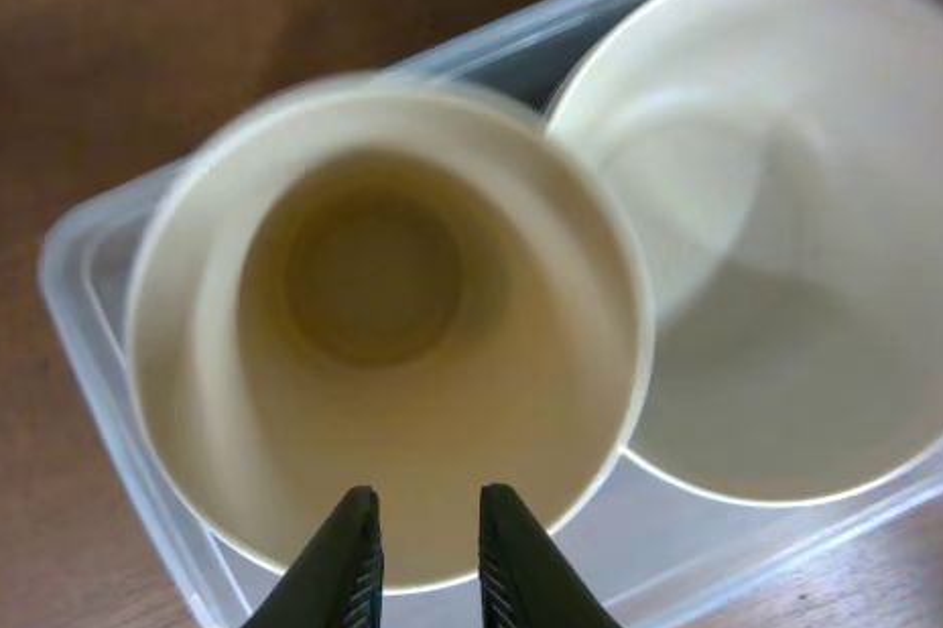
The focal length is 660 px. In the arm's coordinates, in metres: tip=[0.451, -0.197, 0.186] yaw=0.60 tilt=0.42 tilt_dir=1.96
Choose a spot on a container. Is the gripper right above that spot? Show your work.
Container: at (667, 549)
Going straight down, the gripper lands at: (395, 350)
Offset right in the picture ≈ 0.129 m
Offset up in the picture ≈ -0.098 m
Picture right, in the arm's axes = (cos(yaw), sin(yaw)) = (cos(0.60), sin(0.60)) = (0.825, 0.565)
Picture up, in the arm's axes = (-sin(yaw), cos(yaw)) = (-0.565, 0.825)
Move = offset right * picture right + offset up * picture up = 0.129 * (0.825, 0.565) + (-0.098) * (-0.565, 0.825) = (0.162, -0.008) m
New position = tip + move = (0.451, -0.197) + (0.162, -0.008) = (0.613, -0.205) m
Length of the move = sqrt(0.162^2 + (-0.008)^2) = 0.162 m
Lined up (within 0.02 m)? 0.162 >= 0.02, so no
